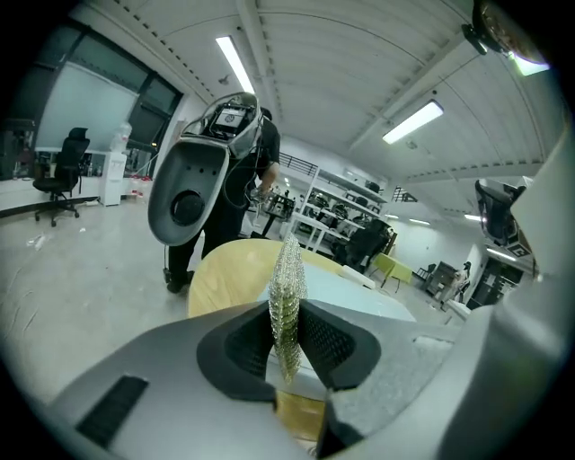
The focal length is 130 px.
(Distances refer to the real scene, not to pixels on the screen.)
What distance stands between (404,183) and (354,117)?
2.778 meters

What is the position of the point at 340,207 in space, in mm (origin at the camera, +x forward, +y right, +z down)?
(3389, 1331, -662)

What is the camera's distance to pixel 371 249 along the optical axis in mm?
1827

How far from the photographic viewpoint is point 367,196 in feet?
11.153

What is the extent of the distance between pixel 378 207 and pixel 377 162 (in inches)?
58.84

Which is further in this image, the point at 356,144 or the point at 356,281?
the point at 356,144

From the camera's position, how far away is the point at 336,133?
3.018m

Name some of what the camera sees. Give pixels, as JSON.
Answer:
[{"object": "cloth", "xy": [287, 269]}, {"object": "board", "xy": [364, 300]}]

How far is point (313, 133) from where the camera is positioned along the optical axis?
11.397 ft

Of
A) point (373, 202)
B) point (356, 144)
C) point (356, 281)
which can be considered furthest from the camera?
point (373, 202)

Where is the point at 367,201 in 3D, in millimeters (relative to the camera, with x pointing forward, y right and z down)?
(3299, 2108, -848)

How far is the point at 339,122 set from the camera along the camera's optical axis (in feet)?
8.348

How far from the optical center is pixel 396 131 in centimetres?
158.4

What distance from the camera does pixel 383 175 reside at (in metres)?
3.944

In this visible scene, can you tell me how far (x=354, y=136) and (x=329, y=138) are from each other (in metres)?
0.835

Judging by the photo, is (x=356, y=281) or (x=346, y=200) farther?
(x=346, y=200)

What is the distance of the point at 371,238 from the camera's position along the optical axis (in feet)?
5.941

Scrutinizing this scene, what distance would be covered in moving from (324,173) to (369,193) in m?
1.269
